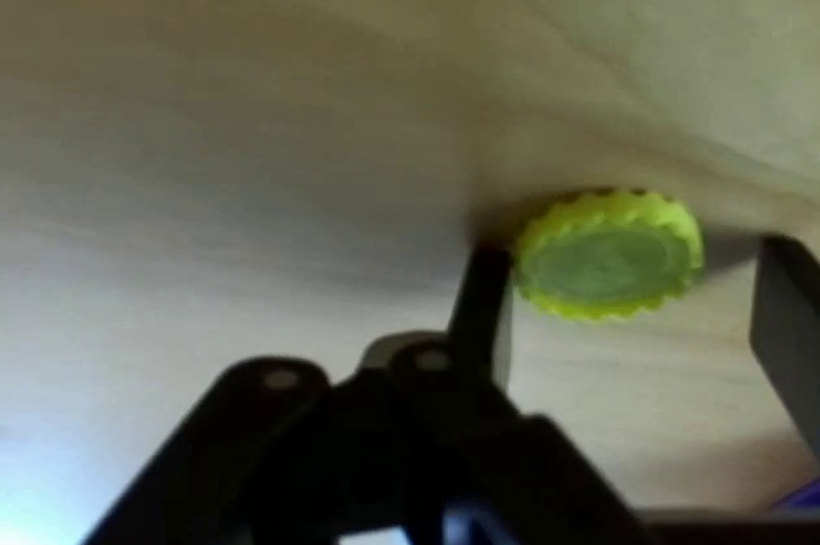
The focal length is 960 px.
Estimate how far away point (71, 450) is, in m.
0.218
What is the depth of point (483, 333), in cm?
13.1
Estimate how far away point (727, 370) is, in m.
0.205
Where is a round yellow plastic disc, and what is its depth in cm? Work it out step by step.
Pixel: (611, 247)
Edge pixels: (516, 262), (702, 250)
Span in the image = √((702 - 516)² + (262 - 250)²) = 186 px
True span ≈ 3.1 cm
Depth = focal length × true span / span in the image = 960 × 3.1 / 186 = 16.0 cm
